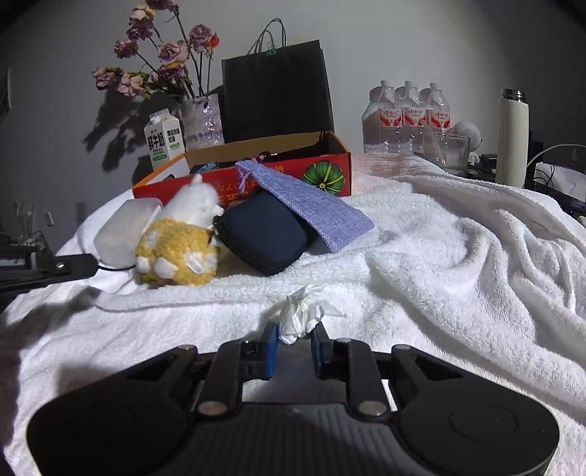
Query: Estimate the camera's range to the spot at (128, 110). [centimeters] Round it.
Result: 71 cm.
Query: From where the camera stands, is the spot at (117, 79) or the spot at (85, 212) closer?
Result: The spot at (117, 79).
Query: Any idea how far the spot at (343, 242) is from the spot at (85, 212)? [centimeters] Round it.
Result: 129 cm.
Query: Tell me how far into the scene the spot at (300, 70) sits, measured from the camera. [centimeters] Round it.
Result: 48 cm.
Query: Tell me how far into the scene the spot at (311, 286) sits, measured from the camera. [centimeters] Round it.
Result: 18 cm.
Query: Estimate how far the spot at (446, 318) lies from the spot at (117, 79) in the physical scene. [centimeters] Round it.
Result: 86 cm.
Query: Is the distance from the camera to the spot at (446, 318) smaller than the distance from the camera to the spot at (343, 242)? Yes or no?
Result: Yes.
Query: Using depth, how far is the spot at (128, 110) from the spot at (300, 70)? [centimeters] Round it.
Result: 64 cm.
